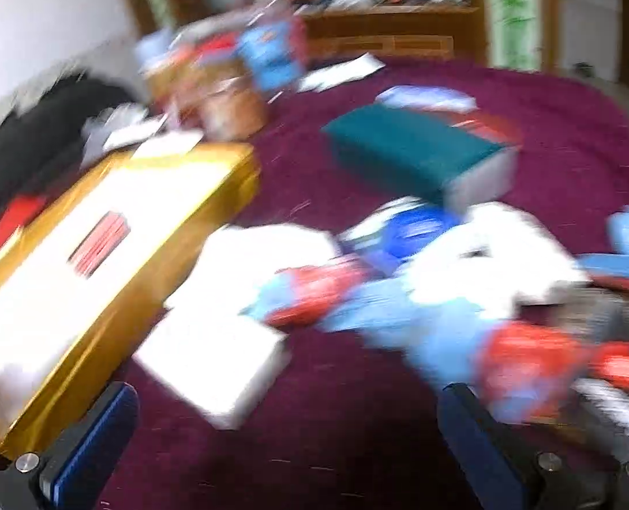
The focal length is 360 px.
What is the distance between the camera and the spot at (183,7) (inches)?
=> Approximately 48.8 inches
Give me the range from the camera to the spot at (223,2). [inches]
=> Approximately 52.7 inches
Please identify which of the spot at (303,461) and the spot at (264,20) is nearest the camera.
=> The spot at (303,461)
